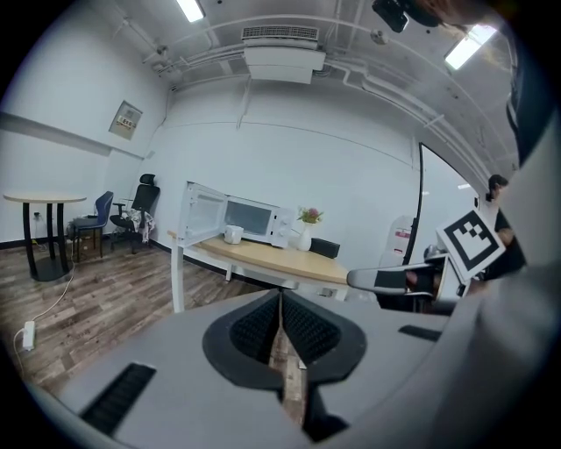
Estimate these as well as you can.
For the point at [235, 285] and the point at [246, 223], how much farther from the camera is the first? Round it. By about 0.7 metres.
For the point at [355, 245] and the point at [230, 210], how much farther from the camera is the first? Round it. By about 0.7 metres.
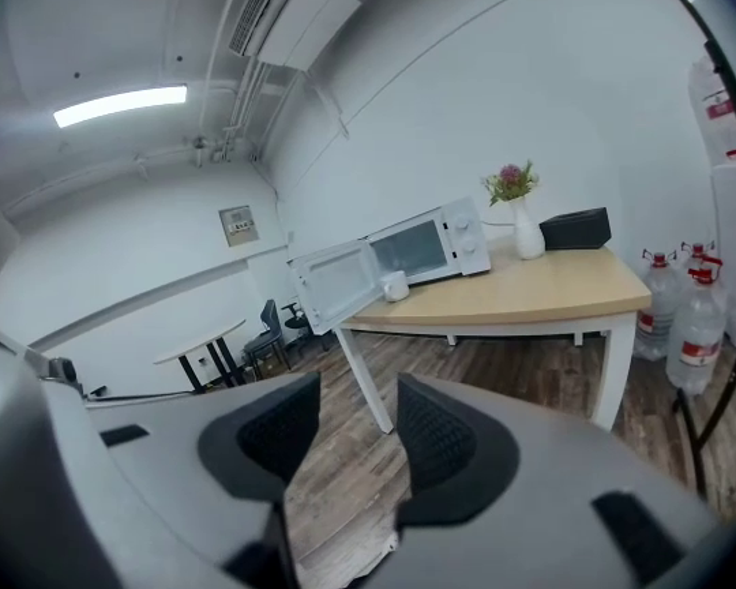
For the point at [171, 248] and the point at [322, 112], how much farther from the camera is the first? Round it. By about 0.3 metres.
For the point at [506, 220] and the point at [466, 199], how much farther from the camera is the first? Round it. By about 0.5 metres.
